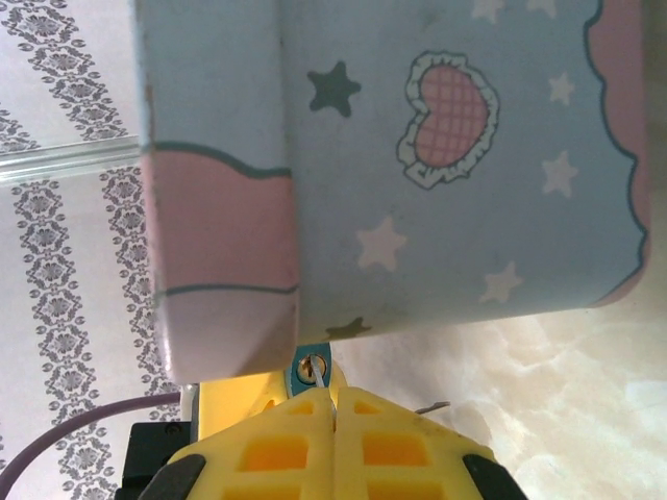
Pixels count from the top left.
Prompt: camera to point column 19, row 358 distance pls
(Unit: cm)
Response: Somewhere near 62.7 cm.

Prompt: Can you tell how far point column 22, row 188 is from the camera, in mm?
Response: It's roughly 679 mm from the lens.

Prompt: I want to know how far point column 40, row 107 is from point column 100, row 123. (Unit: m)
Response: Straight line: 0.085 m.

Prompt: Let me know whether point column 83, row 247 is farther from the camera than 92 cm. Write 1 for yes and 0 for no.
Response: 0

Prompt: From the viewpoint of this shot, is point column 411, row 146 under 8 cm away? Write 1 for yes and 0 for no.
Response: 1

